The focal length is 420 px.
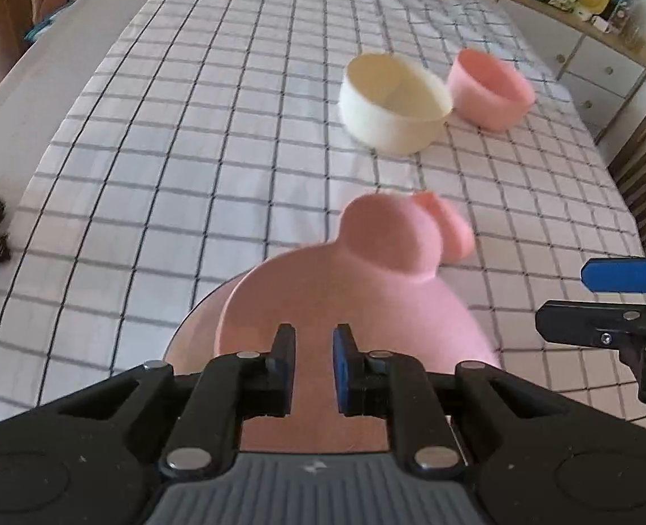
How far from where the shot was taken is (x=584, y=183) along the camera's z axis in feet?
1.549

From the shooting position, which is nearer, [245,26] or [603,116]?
[245,26]

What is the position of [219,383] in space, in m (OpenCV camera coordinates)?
(-0.022, 0.026, 0.086)

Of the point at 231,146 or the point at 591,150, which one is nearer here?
the point at 231,146

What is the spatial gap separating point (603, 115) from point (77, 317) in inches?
57.17

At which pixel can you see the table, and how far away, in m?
(53, 43), 0.404 m

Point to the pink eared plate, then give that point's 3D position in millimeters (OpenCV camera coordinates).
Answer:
(363, 303), at (26, 27, 271)

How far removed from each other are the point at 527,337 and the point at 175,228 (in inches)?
11.98

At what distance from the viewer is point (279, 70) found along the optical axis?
44.8 cm

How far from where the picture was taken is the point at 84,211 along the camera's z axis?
0.983 ft

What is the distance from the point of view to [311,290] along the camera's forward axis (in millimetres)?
258

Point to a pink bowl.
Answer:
(490, 89)

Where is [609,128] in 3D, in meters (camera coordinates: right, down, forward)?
(0.965, -0.428, 1.127)

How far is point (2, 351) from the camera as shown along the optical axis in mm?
227

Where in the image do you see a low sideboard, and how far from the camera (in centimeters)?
[595, 43], 87.8 centimeters

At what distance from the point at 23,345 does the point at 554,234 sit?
1.623ft

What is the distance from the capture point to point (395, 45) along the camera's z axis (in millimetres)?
542

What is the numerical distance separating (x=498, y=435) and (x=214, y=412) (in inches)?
2.05

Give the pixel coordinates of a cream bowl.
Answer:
[394, 105]

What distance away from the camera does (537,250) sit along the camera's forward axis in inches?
15.24

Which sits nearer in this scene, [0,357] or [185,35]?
[0,357]

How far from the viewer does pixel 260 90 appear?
421 mm
